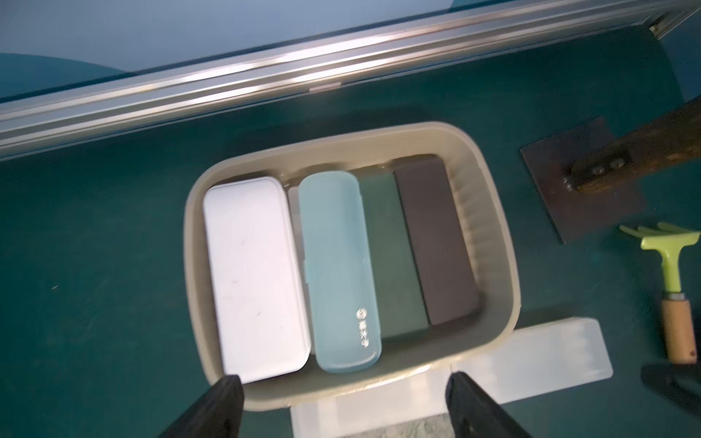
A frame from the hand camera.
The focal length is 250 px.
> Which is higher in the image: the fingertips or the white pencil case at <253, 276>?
The white pencil case at <253, 276> is higher in the image.
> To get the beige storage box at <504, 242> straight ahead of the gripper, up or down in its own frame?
Shift down.
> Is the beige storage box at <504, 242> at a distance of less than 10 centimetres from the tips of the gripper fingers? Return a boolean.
false
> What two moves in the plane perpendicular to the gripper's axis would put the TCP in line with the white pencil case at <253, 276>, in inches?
You'd move 3.9 inches left and 2.9 inches down.
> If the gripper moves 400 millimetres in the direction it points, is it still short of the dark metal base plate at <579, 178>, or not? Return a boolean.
false
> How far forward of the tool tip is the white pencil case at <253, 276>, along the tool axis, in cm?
Approximately 14.8 centimetres.
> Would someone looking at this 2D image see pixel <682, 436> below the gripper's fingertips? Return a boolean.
True.
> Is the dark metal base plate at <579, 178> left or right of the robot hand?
I'd say right.
